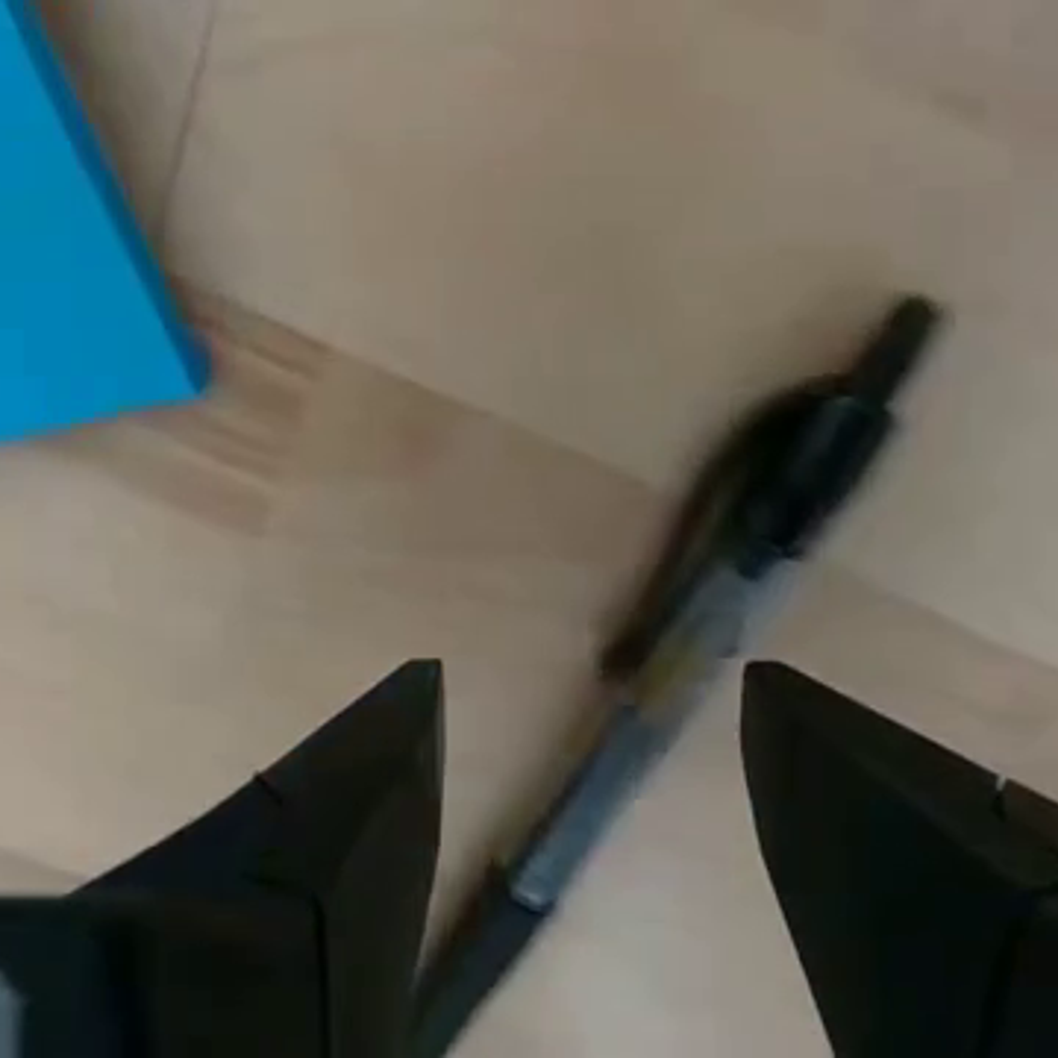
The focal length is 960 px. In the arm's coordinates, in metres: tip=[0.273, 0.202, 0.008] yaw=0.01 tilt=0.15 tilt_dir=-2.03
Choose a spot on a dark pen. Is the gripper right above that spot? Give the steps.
Dark pen: at (733, 574)
Going straight down, the gripper lands at: (586, 636)
Error right in the image ≈ 0.015 m
Error up in the image ≈ 0.014 m
Image right, in the arm's axes = (cos(yaw), sin(yaw)) = (cos(0.01), sin(0.01)) = (1.000, 0.010)
Image up, in the arm's axes = (-sin(yaw), cos(yaw)) = (-0.010, 1.000)
Move = error right × image right + error up × image up = 0.015 × (1.000, 0.010) + 0.014 × (-0.010, 1.000) = (0.015, 0.014) m
Goal = tip + move = (0.273, 0.202) + (0.015, 0.014) = (0.288, 0.216) m
Distance to move = √(0.015² + 0.014²) = 0.021 m
Lined up (within 0.02 m)? 0.021 ≥ 0.02, so no
